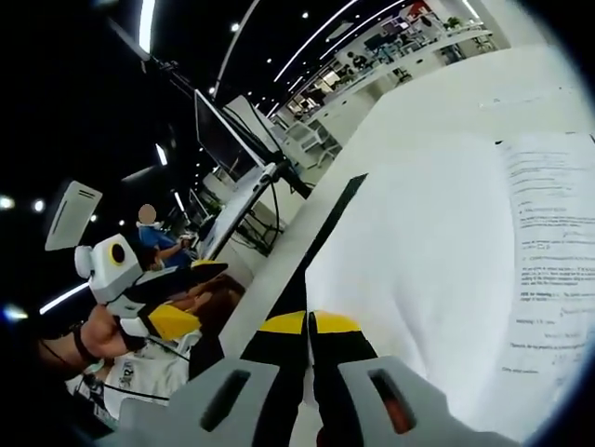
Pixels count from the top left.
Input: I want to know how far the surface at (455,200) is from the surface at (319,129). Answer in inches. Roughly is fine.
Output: about 119 inches
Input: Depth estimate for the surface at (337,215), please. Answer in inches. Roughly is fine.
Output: about 14 inches
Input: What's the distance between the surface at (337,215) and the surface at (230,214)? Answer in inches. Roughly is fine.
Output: about 9 inches
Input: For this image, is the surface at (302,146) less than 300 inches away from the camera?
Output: yes
